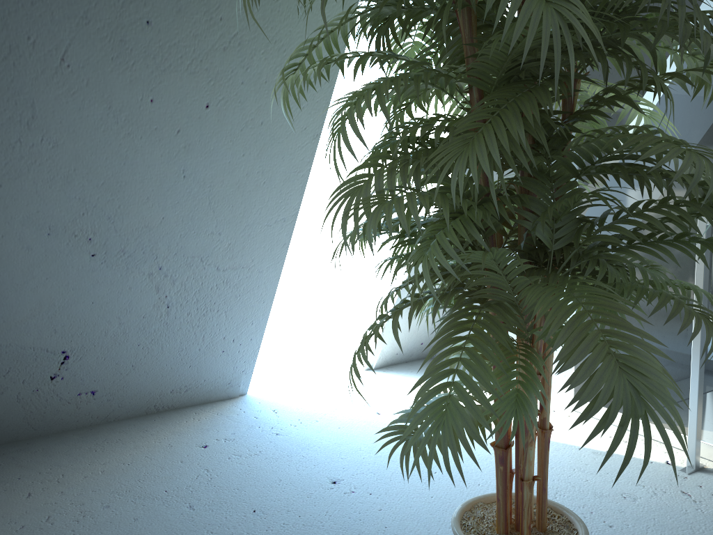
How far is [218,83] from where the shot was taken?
1804 millimetres

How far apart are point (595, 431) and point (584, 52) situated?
0.66 meters

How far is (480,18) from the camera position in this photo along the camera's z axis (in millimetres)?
1170

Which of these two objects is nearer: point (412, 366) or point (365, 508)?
point (365, 508)

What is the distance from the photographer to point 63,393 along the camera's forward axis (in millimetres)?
2422

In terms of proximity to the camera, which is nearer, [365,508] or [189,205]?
[365,508]

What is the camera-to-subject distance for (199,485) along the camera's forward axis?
2.08m

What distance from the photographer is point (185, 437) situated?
8.15 feet

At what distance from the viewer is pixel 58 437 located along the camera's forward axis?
99.1 inches

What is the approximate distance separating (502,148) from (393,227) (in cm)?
44

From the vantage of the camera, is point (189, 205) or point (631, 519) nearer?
point (631, 519)

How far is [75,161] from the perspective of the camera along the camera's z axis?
5.83 feet

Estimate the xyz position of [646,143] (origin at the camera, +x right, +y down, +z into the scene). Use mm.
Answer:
(390, -167, 830)

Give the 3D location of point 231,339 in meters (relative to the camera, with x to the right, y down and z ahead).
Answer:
(-0.54, 0.31, 2.65)

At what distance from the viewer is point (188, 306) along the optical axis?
2.39m

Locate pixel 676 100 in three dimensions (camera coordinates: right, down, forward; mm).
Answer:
(1116, -582, 2153)

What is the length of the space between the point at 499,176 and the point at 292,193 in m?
1.31

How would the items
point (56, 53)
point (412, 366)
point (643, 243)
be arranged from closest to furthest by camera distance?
point (643, 243) < point (56, 53) < point (412, 366)

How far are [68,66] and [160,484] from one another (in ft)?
4.44

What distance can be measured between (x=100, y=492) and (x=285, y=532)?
69 centimetres

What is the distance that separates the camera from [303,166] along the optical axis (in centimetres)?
216

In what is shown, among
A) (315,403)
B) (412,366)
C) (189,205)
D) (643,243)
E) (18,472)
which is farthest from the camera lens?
(412,366)

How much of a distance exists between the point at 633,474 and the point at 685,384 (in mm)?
396
